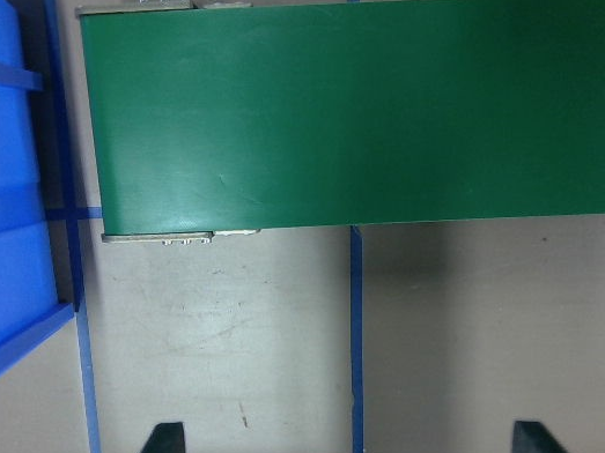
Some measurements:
**Question:** What's the as-the-crow-flies distance from the spot at pixel [553, 431] to the spot at pixel [522, 91], in centimetres?
**Answer:** around 31.0 cm

**Question:** I'm trying to figure out how much farther back the spot at pixel [266, 317] is than the spot at pixel [450, 160]. Any idea, in centimetres?
**Answer:** around 9.1 cm

**Question:** What's the distance to the spot at pixel [361, 80] from the camera position, in centimetres?
**Answer:** around 36.9 cm

**Question:** What's the depth to the spot at pixel [427, 329], in centimetres?
**Answer:** around 46.5 cm

**Question:** Can you tell how far the spot at pixel [569, 292] is from the camera, in centimetres?
**Answer:** around 45.9 cm

**Question:** Tell me which of the spot at pixel [553, 431] and the spot at pixel [522, 91] sits nearer to the lens.
**Answer:** the spot at pixel [522, 91]

